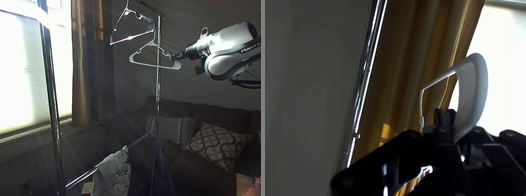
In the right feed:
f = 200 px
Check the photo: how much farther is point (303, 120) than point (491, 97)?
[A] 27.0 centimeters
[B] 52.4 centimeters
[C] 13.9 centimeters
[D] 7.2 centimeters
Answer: A
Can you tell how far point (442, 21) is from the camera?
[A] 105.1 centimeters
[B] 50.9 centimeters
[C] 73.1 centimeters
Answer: A
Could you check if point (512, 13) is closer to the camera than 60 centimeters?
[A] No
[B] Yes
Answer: A
